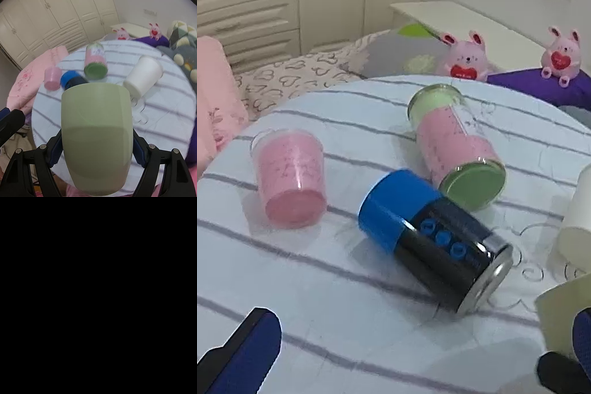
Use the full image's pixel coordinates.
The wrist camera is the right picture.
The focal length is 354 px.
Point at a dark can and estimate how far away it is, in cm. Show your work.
Pixel: (438, 239)
Edges: (406, 269), (461, 207)
Size in pixels = sqrt((461 - 406)^2 + (269 - 207)^2) = 83 px
True size: about 6.0 cm
Depth = focal length * true size / size in pixels = 354 * 6.0 / 83 = 25.6 cm
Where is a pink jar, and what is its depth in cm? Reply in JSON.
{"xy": [458, 145], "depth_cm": 30.5}
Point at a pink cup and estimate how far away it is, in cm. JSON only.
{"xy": [292, 182], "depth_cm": 26.7}
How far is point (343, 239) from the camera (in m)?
0.29
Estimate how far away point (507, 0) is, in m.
1.40
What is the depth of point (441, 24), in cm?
139.0
